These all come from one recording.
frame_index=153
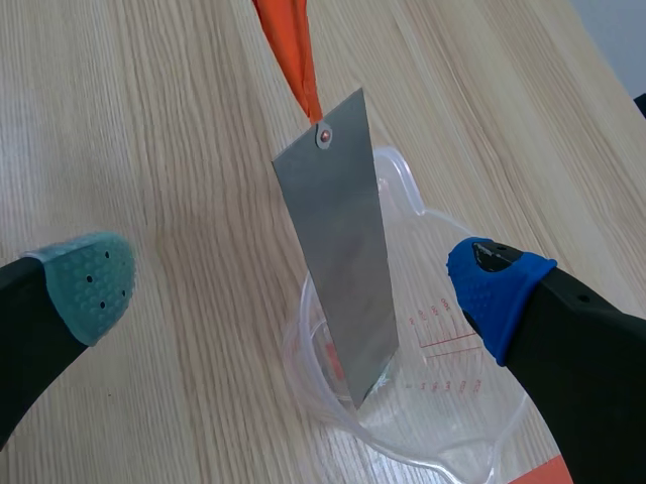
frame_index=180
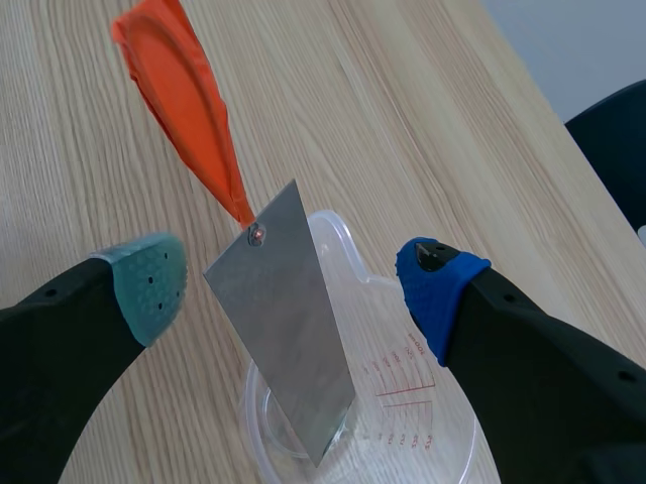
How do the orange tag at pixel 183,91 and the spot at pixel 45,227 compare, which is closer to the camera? the orange tag at pixel 183,91
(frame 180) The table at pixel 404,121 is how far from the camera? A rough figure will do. 344 mm or so.
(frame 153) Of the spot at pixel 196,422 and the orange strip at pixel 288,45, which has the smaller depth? The nearer one is the orange strip at pixel 288,45.
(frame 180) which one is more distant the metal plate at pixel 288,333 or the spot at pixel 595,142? The spot at pixel 595,142, I'd say.
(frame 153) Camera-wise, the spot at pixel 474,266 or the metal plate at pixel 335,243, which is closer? The spot at pixel 474,266 is closest.
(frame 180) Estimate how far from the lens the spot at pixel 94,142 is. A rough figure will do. About 237 mm.
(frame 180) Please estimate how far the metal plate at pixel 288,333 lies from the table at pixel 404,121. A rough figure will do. Just about 255 mm.
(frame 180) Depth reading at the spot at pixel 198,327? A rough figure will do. Approximately 215 mm.
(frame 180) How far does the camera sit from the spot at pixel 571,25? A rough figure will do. Somewhere near 755 mm.
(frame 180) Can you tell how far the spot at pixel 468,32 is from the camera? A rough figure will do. Roughly 449 mm.
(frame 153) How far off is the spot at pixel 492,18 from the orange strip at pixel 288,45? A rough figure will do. Just about 382 mm.
